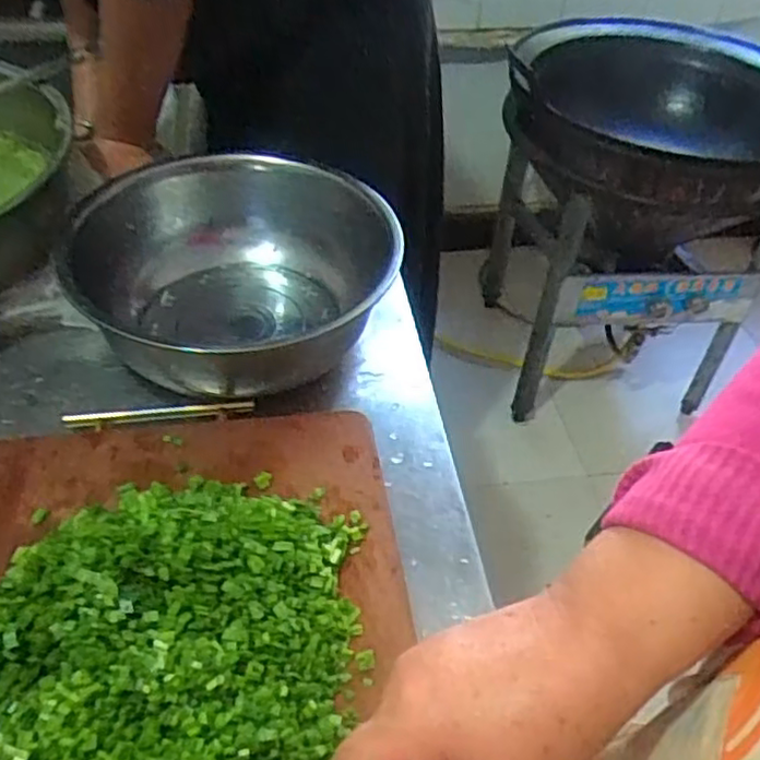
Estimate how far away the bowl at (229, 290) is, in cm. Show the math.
Edge pixels: (54, 266), (401, 266)
True size ~ 30.8 cm
Size in the image = 401 - 54 = 347 px
Focal length ~ 750 px
Depth = focal length * true size / size in the image = 750 * 30.8 / 347 = 66.6 cm
